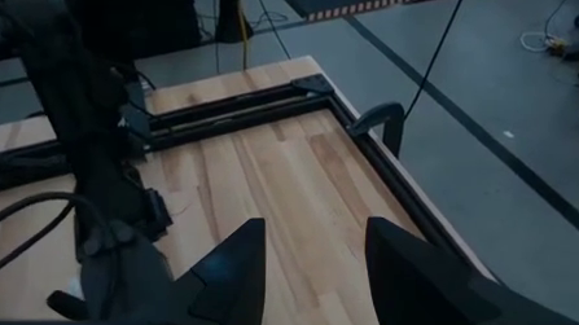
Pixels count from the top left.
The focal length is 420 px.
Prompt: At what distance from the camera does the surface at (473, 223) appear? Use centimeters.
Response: Maybe 160.7 cm.

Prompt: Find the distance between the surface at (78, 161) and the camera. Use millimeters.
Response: 346 mm or so.

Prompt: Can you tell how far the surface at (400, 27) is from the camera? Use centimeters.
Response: The depth is 289.8 cm.

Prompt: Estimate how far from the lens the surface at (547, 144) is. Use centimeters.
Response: It's about 193.5 cm away.

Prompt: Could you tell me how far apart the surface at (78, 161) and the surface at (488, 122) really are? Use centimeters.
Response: Roughly 206.9 cm in a straight line.

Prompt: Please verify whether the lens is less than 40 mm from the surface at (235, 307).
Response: no

